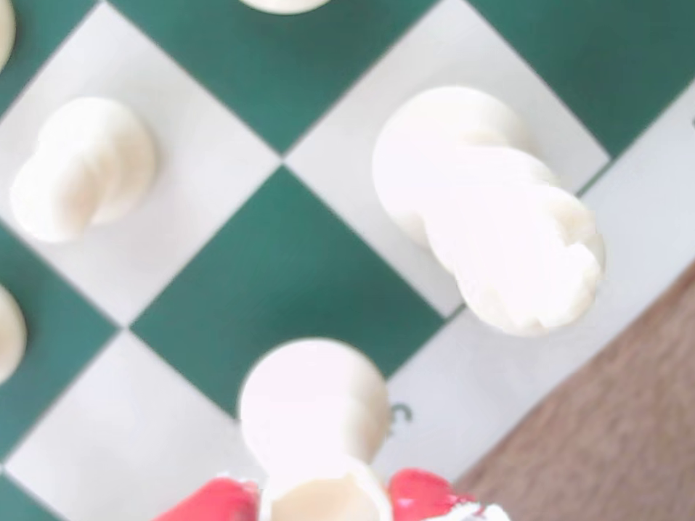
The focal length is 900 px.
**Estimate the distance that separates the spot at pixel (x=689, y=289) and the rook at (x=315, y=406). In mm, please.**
It comes to 70 mm.

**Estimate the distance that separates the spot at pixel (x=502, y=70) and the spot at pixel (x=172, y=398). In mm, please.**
It comes to 75 mm.

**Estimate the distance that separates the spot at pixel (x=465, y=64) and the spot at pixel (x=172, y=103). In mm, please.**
It comes to 44 mm.

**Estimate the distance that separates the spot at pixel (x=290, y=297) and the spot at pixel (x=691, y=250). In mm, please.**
It comes to 67 mm.

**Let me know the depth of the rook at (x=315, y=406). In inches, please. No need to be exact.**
Roughly 5 in.

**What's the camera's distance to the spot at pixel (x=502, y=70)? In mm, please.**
Roughly 132 mm.

